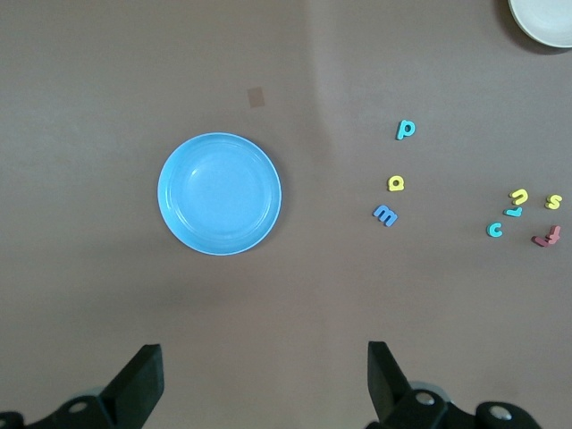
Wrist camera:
[request] what in-plane offset gets the end effector aligned with the blue plate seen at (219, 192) in the wrist cam view
Use a full sentence.
[reply] Getting the TCP in line with the blue plate takes 10.5cm to the left and 6.9cm up.
[request] How far from the camera would you say the blue plate is? Use a full sentence.
[reply] From the lens, the blue plate is about 57.5cm away.
